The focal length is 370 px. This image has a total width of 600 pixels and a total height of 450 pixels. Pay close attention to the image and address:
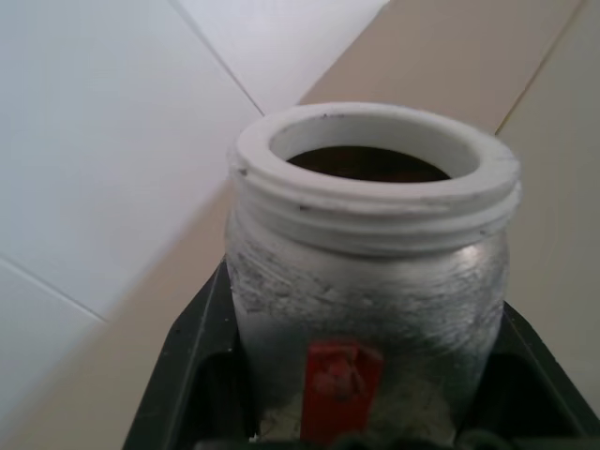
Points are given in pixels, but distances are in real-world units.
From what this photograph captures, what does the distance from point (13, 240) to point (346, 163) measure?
1.842 ft

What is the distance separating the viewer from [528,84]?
12.49 inches

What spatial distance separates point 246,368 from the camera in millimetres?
63

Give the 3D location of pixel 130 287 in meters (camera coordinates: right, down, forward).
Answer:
(-0.261, 0.093, 0.563)

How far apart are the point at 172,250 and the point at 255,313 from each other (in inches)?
22.33

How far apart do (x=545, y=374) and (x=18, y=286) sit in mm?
600

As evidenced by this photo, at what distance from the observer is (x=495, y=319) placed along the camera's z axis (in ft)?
0.20

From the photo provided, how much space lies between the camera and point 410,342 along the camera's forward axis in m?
0.05

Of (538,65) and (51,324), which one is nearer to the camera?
(538,65)

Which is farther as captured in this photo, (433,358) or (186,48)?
(186,48)

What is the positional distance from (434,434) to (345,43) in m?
0.77

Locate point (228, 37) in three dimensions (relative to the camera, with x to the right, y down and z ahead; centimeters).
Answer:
(-11.8, -30.9, 59.7)

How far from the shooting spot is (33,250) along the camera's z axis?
489 millimetres

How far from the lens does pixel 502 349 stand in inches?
2.43

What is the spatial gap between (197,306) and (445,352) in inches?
1.73

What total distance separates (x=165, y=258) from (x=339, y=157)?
56.6 centimetres

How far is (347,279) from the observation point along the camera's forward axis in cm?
5.2

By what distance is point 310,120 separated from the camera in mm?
63

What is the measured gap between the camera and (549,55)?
0.33 meters

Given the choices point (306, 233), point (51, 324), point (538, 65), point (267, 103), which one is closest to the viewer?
point (306, 233)

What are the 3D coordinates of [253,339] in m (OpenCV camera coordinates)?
(-0.008, 0.018, 0.060)

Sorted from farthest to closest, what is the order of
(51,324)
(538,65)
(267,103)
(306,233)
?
1. (267,103)
2. (51,324)
3. (538,65)
4. (306,233)
